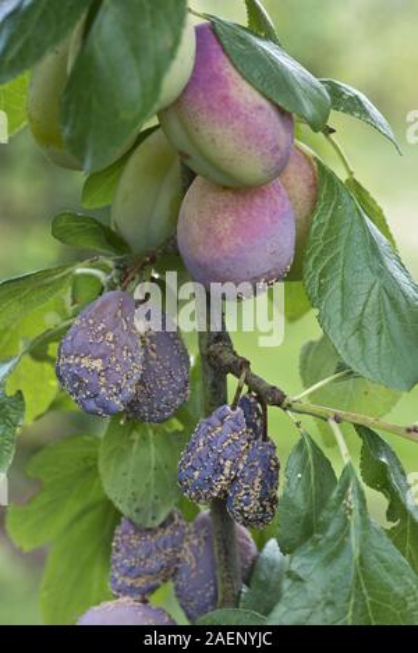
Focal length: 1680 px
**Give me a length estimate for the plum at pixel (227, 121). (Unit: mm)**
Approximately 51 mm.

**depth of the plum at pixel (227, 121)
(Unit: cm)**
Approximately 50.1 cm.

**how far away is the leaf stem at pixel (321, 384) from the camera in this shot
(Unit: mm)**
Approximately 587 mm.

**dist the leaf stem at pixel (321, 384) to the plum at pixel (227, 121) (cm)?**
Approximately 12.3 cm.

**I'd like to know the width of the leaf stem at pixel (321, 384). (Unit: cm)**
Approximately 0.2 cm.

